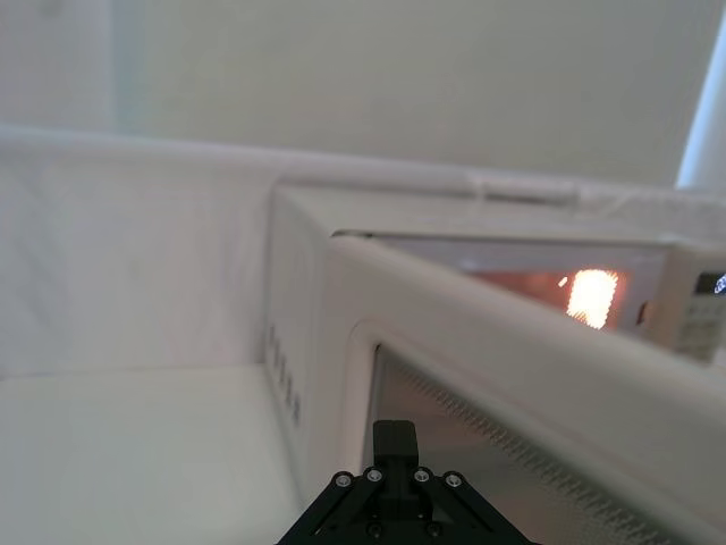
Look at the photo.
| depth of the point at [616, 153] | 0.89 m. |
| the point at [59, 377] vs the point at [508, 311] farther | The point at [59, 377]. |
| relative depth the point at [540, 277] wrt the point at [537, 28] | -0.38 m. |
